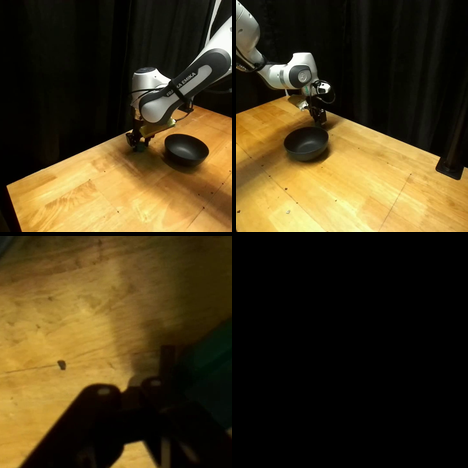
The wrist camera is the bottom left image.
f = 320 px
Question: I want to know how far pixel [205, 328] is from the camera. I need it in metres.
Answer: It's 0.156m away.

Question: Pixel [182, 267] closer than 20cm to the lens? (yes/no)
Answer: Yes.

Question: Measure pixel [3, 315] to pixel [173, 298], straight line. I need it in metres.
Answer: About 0.093m.

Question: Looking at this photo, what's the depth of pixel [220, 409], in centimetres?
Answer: Looks like 13.8cm.

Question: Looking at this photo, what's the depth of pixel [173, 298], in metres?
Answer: Roughly 0.154m from the viewpoint.

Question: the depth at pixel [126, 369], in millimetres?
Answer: It's 176mm away.

